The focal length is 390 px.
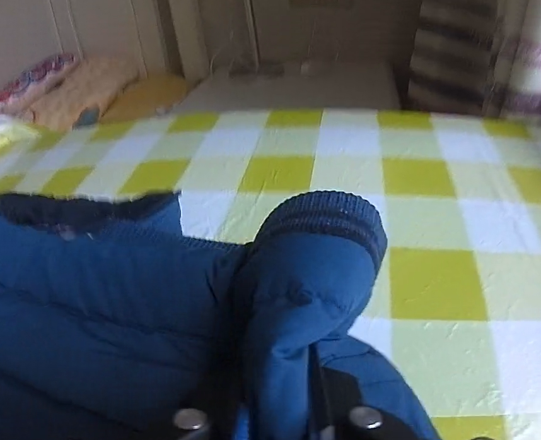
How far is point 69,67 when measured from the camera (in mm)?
1062

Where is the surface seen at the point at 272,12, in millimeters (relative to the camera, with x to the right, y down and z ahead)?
(2, -578, 986)

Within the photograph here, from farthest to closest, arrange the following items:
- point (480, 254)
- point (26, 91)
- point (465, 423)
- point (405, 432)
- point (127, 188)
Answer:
point (26, 91), point (127, 188), point (480, 254), point (465, 423), point (405, 432)

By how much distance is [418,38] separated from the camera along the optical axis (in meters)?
0.74

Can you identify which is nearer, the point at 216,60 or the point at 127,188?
the point at 127,188

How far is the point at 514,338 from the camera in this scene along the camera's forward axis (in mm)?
183

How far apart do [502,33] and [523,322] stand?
1.151ft

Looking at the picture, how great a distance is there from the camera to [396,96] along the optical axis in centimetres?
76.9

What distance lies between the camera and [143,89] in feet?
3.56

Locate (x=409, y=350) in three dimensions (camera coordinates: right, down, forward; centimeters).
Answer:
(7.5, 6.9, 19.3)

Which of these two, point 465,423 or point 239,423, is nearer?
point 239,423

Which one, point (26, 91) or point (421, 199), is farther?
point (26, 91)

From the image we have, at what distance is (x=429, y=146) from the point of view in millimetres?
338

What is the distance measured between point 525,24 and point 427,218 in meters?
0.27

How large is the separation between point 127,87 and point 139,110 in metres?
0.21

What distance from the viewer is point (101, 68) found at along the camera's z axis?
1075 mm

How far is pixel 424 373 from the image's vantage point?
0.18 metres

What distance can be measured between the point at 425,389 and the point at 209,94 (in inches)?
35.99

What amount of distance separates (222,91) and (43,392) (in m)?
0.91

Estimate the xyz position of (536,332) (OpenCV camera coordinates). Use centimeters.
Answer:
(15.2, 6.2, 18.1)

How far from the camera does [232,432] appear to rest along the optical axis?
2.85 inches

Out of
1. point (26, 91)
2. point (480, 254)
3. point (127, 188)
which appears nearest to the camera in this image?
point (480, 254)

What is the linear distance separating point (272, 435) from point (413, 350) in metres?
0.14
